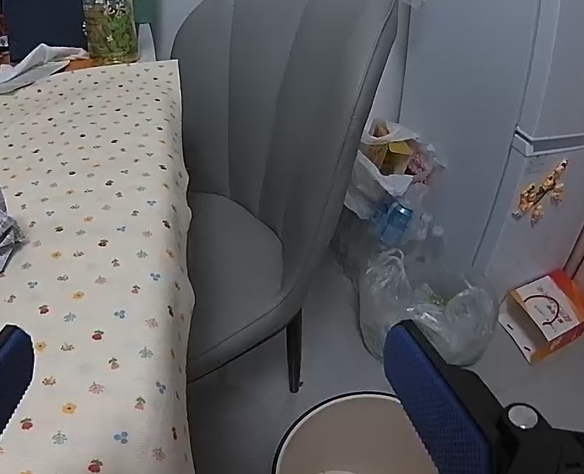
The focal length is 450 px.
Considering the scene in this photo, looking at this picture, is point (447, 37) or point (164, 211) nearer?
point (164, 211)

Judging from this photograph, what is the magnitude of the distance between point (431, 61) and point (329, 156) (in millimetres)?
744

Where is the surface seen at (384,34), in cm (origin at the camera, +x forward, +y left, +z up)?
(53.7, -13.2, 26.1)

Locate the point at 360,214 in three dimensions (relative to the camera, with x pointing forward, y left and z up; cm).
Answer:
(120.4, -18.8, 5.9)

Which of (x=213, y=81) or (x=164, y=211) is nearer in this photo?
(x=164, y=211)

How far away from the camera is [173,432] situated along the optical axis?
0.222 meters

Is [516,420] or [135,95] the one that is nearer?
[516,420]

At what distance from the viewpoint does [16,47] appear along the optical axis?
64.1 cm

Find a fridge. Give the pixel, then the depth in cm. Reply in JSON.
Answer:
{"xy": [530, 29], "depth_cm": 75.9}

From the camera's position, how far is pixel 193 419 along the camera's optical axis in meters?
0.954

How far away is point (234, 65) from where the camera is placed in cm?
77.3

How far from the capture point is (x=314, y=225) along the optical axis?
62.2 cm

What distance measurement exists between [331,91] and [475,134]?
1.972 feet

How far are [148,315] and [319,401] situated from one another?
84.3 cm

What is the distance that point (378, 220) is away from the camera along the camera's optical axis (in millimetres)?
1146

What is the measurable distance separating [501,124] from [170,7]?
0.862 meters

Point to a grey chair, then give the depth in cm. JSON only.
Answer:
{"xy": [279, 138], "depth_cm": 75.7}

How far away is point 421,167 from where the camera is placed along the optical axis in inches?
47.96

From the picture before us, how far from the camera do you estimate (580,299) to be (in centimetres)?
115.8
